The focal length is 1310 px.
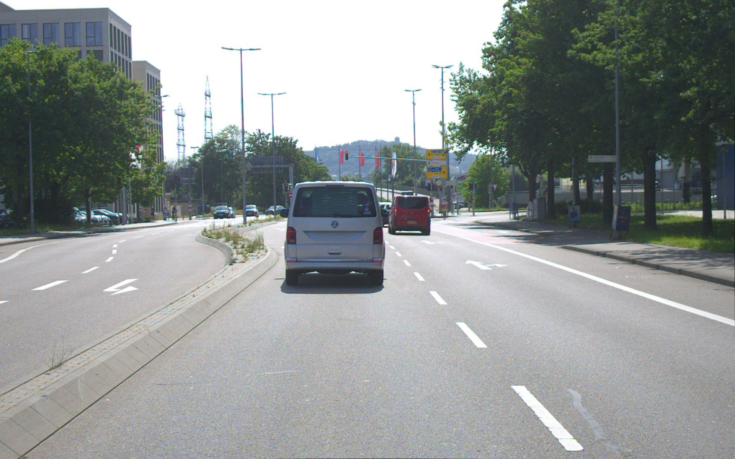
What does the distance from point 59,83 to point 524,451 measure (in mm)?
67817

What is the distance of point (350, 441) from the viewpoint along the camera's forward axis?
854 cm

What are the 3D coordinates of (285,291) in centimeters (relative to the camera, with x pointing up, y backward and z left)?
(-116, -2288, 139)

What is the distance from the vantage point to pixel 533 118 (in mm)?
68618

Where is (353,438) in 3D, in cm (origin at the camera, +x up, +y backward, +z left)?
(-144, -887, 8)

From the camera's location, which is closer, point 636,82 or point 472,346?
point 472,346

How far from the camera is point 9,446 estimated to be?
7.75 metres

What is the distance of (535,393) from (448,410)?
4.27 ft

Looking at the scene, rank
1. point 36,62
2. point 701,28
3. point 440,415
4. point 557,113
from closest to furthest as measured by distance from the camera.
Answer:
1. point 440,415
2. point 701,28
3. point 557,113
4. point 36,62

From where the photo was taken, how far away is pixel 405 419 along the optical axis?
9.50m

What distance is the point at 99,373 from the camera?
10.7 m

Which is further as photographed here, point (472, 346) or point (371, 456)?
point (472, 346)

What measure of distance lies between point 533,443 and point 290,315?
9.85 metres

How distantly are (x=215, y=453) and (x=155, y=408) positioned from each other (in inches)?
72.7

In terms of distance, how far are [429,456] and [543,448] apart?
83 cm

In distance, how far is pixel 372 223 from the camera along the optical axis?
23376 millimetres

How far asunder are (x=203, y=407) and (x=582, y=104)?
49404 millimetres

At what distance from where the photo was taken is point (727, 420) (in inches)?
372

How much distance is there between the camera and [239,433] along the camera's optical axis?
8.71 meters

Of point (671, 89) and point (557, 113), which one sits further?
point (557, 113)

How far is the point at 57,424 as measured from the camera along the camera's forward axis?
878 centimetres

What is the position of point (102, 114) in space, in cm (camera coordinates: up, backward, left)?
(637, -7587, 1517)

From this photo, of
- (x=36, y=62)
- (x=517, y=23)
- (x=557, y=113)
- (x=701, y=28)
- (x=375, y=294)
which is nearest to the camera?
(x=375, y=294)
